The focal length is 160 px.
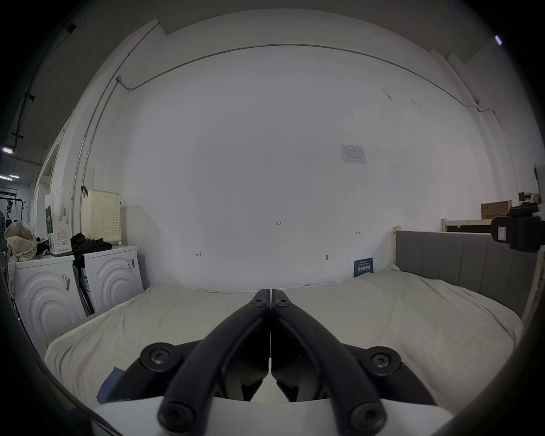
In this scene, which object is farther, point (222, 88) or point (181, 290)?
point (222, 88)

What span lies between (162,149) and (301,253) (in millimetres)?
1551

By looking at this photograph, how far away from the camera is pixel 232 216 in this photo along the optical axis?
1.17 meters

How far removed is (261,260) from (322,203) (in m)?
0.61

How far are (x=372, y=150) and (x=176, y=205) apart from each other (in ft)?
5.73

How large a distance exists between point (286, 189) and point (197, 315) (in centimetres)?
99.5

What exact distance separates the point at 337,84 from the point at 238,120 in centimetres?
109.7

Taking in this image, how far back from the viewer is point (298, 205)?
116.3 centimetres

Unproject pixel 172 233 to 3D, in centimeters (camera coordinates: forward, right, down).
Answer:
(119.0, -84.6, 12.6)

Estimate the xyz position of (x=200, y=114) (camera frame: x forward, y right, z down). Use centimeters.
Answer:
(120.1, -66.8, -96.4)

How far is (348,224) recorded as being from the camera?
1.15 meters

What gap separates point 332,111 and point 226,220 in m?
1.31

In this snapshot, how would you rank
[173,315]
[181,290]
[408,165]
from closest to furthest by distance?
[173,315] → [181,290] → [408,165]

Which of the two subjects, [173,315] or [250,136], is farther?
[250,136]

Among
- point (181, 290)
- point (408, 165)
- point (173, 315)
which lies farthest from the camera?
point (408, 165)

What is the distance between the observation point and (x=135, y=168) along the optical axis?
4.041 ft

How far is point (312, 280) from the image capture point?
1133 millimetres

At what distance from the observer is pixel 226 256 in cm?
116.3

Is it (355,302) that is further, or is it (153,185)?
(153,185)

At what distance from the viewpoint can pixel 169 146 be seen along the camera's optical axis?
1.21m

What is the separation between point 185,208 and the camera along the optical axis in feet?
3.90

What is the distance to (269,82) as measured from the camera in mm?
1197

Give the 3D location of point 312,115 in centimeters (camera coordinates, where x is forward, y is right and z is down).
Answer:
(118.2, 34.0, -88.6)
